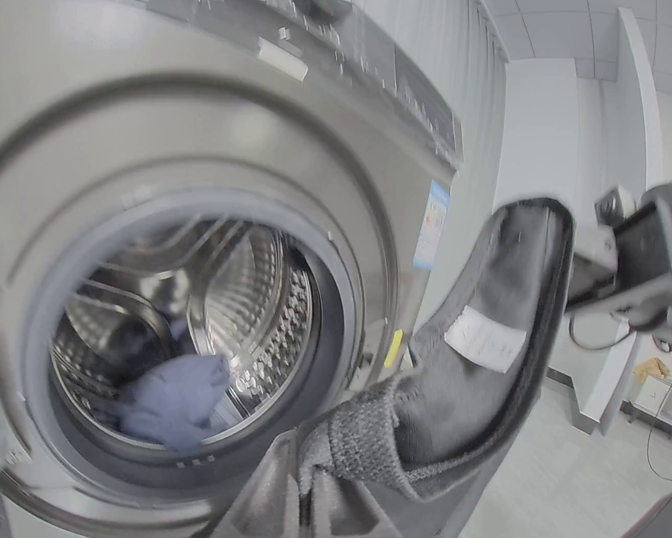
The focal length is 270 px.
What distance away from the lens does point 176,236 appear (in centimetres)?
39.5

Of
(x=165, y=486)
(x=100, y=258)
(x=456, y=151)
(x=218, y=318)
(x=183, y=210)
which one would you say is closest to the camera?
(x=100, y=258)

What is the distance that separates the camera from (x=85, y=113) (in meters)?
0.100

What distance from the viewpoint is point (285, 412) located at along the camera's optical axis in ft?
1.071

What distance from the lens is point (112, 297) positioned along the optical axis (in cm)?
34.0

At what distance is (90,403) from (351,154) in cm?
50.3

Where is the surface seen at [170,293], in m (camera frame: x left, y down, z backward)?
(0.284, 0.038, -0.406)

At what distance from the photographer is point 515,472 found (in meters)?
0.735

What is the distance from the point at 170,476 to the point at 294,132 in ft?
1.223

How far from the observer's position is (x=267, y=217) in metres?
0.193

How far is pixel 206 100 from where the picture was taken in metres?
0.149

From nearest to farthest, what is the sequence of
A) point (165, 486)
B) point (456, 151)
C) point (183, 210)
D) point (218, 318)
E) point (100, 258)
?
1. point (100, 258)
2. point (183, 210)
3. point (165, 486)
4. point (456, 151)
5. point (218, 318)

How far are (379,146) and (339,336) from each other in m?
0.206

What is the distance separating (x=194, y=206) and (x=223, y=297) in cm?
38.6

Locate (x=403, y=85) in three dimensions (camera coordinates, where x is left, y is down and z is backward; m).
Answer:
(-0.075, -0.192, -0.250)

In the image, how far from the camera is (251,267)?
1.794 ft

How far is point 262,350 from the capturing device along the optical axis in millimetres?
565

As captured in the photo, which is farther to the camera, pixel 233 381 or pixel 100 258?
pixel 233 381

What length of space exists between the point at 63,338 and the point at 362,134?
1.781 ft

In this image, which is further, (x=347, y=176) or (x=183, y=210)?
(x=347, y=176)

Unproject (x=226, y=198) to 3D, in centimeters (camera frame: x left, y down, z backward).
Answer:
(7.3, -4.9, -17.1)

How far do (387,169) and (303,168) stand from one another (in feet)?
0.316

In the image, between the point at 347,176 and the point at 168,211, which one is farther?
the point at 347,176
